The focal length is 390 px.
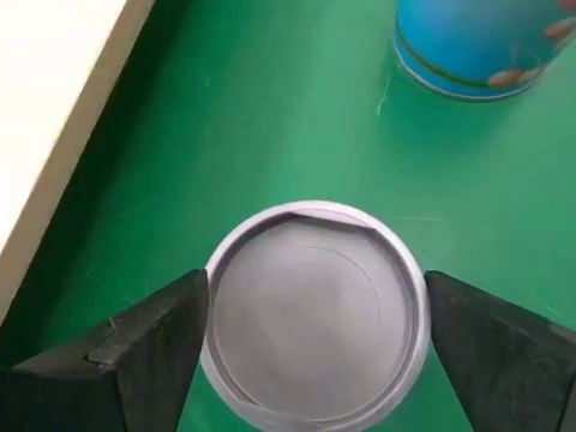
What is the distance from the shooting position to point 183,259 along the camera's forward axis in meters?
0.14

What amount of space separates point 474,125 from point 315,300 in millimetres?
98

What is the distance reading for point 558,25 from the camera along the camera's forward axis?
0.11m

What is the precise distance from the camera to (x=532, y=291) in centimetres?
13.5

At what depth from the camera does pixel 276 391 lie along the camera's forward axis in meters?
0.11

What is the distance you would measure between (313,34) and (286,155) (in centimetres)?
5.8

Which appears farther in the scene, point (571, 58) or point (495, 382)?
point (571, 58)

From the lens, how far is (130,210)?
0.494ft

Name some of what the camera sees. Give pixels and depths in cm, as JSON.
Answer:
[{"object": "upright salmon can", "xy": [313, 315], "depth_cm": 11.0}]

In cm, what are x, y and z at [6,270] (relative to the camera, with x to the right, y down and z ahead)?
(-8.3, 1.6, 11.2)

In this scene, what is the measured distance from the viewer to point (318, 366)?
0.11m

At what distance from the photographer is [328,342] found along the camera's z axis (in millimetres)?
109

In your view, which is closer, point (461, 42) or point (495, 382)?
point (495, 382)

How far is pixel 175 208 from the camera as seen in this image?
5.90 inches

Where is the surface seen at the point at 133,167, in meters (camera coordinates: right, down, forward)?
(-0.062, -0.020, 0.155)

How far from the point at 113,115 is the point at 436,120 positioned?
13.2cm

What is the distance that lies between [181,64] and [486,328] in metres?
0.15
